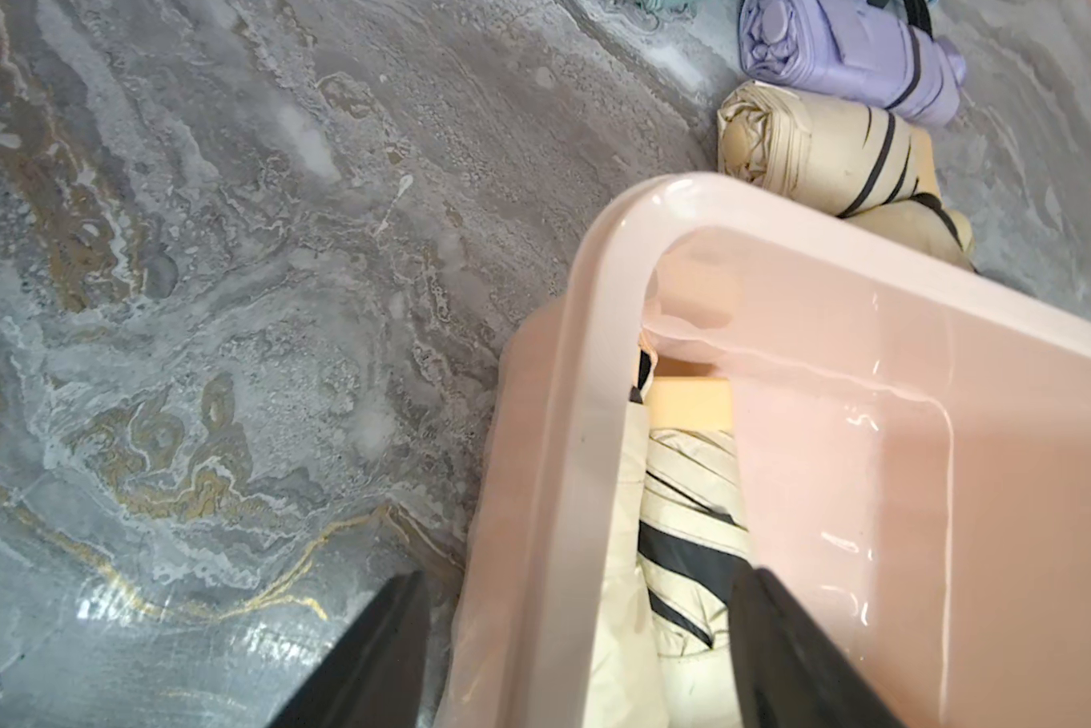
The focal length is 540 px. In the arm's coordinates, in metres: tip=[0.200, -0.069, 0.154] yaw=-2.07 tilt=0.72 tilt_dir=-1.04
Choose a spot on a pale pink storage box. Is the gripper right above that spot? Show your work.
Pale pink storage box: pixel (996, 493)
Going straight down, the gripper lands at: (572, 584)
Error right in the image: about 0.255 m
Error up in the image: about -0.023 m, after correcting for the viewing angle (in raw pixels, the point is above the landing spot)
Image right, in the arm's axes = (cos(yaw), sin(yaw)) = (cos(-2.07), sin(-2.07)) = (-0.479, -0.878)
Image up, in the arm's axes = (-sin(yaw), cos(yaw)) = (0.878, -0.479)
Move = error right * image right + error up * image up = 0.255 * (-0.479, -0.878) + (-0.023) * (0.878, -0.479) = (-0.142, -0.213) m
Goal = tip + move = (0.200, -0.069) + (-0.142, -0.213) = (0.058, -0.282) m
Distance to move = sqrt((-0.142)^2 + (-0.213)^2) = 0.256 m
Lined up (within 0.02 m)? 0.256 >= 0.02, so no
